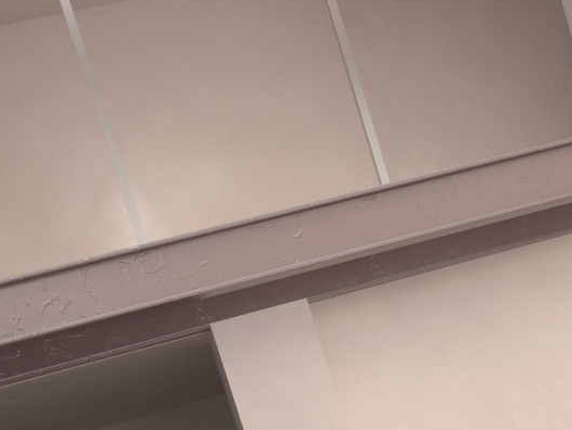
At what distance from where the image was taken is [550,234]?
4.40 m

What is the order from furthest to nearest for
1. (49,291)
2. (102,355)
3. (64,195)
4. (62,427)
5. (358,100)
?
(64,195), (62,427), (102,355), (358,100), (49,291)

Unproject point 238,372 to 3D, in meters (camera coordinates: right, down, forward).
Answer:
(-0.20, 0.60, 3.98)

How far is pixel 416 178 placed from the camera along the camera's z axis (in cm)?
367

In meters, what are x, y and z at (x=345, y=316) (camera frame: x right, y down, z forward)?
(0.24, 0.41, 4.27)

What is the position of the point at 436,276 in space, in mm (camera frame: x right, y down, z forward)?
(642, 241, 4352)

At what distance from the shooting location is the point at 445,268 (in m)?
4.37

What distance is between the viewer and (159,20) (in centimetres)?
652

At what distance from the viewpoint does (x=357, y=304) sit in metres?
4.29

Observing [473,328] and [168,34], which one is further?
[168,34]

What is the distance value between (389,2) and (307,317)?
314 centimetres

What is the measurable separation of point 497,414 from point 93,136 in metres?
3.13

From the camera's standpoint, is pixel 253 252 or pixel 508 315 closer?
pixel 253 252

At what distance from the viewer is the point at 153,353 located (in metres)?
4.31

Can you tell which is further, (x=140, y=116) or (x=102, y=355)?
(x=140, y=116)

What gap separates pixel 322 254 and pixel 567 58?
3.70 metres

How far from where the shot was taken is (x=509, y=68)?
21.8ft

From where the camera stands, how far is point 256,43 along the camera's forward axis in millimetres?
6538

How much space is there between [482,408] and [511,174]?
105cm

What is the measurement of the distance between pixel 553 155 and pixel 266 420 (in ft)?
4.86

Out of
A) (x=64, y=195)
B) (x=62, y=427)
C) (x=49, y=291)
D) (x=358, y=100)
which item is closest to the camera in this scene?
(x=49, y=291)

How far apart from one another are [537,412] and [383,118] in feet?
8.84

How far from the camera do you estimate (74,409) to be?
5.24 m
